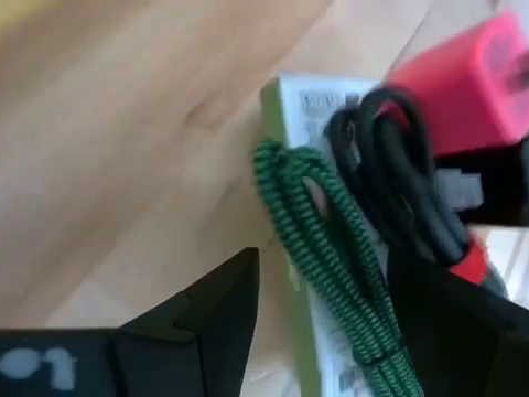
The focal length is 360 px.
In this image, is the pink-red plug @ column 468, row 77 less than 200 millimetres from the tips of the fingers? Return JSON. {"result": true}
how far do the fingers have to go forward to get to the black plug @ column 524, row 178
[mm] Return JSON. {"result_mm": 13}
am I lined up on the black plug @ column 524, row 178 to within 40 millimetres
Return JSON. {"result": false}
